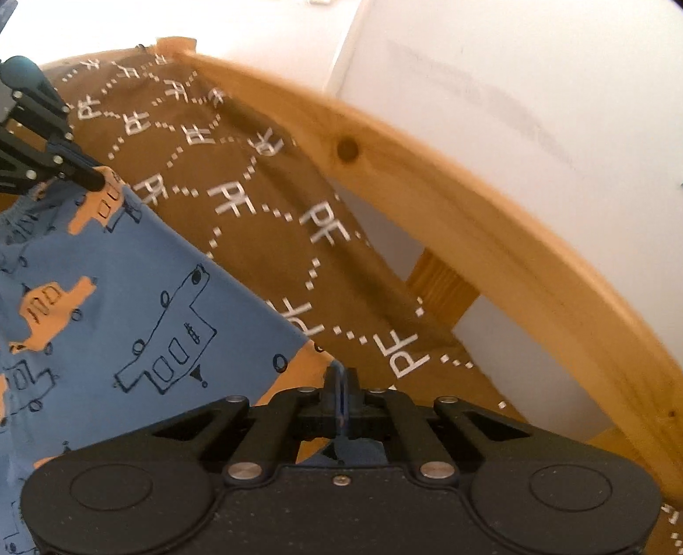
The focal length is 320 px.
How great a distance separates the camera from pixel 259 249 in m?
0.206

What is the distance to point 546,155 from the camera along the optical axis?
227mm

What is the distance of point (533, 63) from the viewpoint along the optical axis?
0.205m

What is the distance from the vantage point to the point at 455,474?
5.2 centimetres

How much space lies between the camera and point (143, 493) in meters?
0.040

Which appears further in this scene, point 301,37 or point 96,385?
point 301,37

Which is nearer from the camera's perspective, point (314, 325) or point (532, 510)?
point (532, 510)

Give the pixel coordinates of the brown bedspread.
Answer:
[250,205]

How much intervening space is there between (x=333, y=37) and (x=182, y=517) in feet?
1.422

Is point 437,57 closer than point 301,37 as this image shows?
Yes

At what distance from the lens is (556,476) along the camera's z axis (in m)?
0.045

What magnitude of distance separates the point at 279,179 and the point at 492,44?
0.767 ft

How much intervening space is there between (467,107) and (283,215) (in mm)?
198

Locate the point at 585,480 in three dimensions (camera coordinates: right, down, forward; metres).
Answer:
(0.047, 0.038, 0.041)

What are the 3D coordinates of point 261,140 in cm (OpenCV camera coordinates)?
(-6.7, -11.7, 25.4)

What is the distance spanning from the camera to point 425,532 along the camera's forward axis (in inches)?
1.48

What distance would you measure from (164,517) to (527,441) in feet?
0.249

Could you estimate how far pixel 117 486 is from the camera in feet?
0.131
